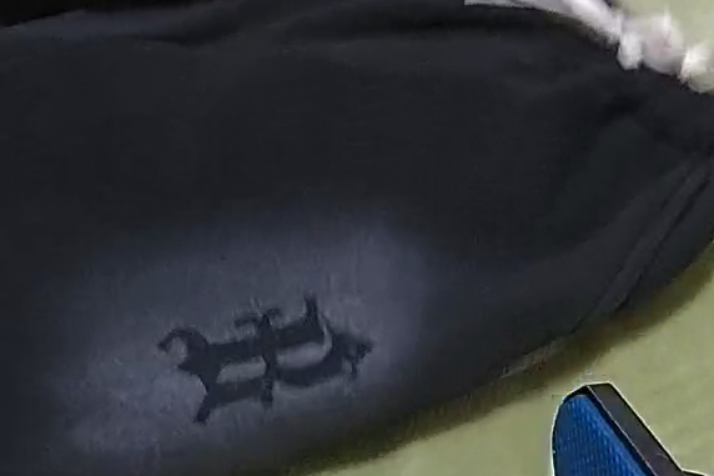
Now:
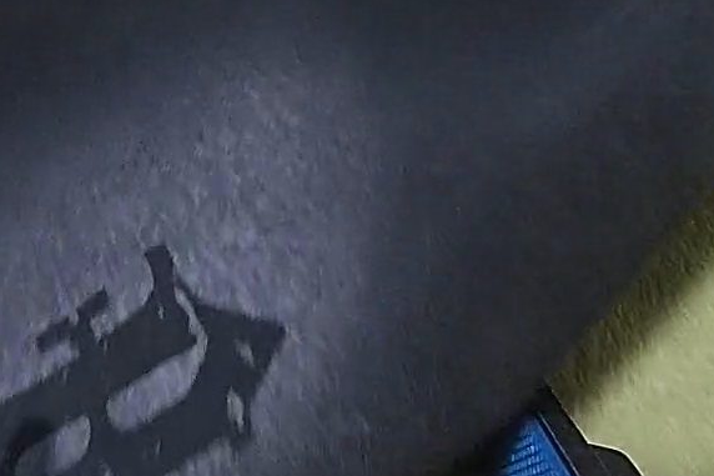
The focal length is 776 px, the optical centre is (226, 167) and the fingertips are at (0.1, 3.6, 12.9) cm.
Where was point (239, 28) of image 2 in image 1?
[369, 205]
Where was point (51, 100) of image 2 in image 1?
[251, 205]
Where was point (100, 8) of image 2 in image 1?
[290, 166]
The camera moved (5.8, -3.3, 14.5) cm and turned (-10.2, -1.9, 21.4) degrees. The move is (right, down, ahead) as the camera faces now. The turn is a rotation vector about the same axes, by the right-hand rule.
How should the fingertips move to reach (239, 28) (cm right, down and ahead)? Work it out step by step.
Match in image 1: (369, 205)
Lens distortion: small
With the camera's turn undone = (369, 205) rotated by (10.2, 1.9, -21.4) degrees = (376, 8)
Shift in x = 376 - 239 = 137 px
Pixels from centre = 376 - 226 = 150 px
Depth = (focal length × move right - pixels from centre × move ahead) / shift = (776 × 5.8 - 150 × 14.5) / 137 = (4500.8 - 2175) / 137 = 2325.8 / 137 = 17.0 cm
Right of the camera = (x - centre x) × depth / focal length = (239 - 226) × 17.0 / 776 = 0.3 cm
Down from the camera = (y - centre y) × depth / focal length = (28 - 167) × 17.0 / 776 = -3.0 cm
Offset = (right, down, depth) - fingertips = (0.3, -3.0, 17.0) - (0.1, 3.6, 12.9) = (0.2, -6.6, 4.1) cm
Between the fingers? no
